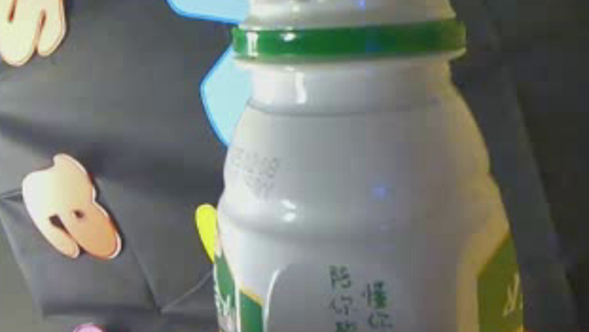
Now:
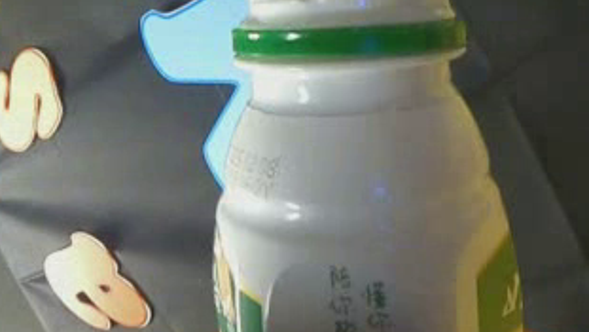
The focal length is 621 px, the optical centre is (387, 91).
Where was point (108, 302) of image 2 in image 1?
[80, 229]
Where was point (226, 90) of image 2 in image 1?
[232, 33]
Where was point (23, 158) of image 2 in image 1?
[19, 73]
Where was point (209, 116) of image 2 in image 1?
[210, 56]
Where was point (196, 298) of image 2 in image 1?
[169, 238]
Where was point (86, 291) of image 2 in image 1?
[59, 215]
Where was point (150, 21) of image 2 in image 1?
out of view
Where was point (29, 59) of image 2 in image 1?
out of view
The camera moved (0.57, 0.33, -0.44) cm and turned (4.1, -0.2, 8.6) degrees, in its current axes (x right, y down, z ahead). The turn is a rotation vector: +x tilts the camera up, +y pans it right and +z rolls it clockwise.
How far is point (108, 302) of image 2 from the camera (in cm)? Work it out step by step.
Same point in image 1: (80, 229)
Lens distortion: too large to triangulate
Depth ≈ 88.3 cm
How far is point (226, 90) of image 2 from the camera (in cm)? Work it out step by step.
Same point in image 1: (232, 33)
Lens distortion: too large to triangulate
Depth ≈ 77.5 cm
